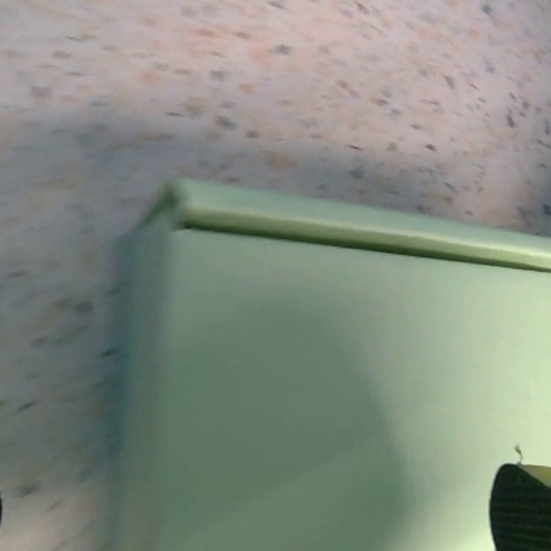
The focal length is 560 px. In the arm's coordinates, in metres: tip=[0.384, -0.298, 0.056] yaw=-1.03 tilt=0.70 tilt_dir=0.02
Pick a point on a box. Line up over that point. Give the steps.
Box: pixel (352, 417)
Where the gripper would land: (241, 489)
Offset right in the picture ≈ 0.022 m
Offset up in the picture ≈ 0.011 m
Picture right, in the arm's axes = (cos(yaw), sin(yaw)) = (cos(-1.03), sin(-1.03)) = (0.515, -0.857)
Picture up, in the arm's axes = (-sin(yaw), cos(yaw)) = (0.857, 0.515)
Move = offset right · picture right + offset up · picture up = 0.022 · (0.515, -0.857) + 0.011 · (0.857, 0.515) = (0.021, -0.013) m
Target = tip + move = (0.384, -0.298) + (0.021, -0.013) = (0.405, -0.311) m
Distance to move = √(0.021² + (-0.013)²) = 0.025 m
Lined up before the move (within 0.02 m)? 0.025 ≥ 0.02, so no
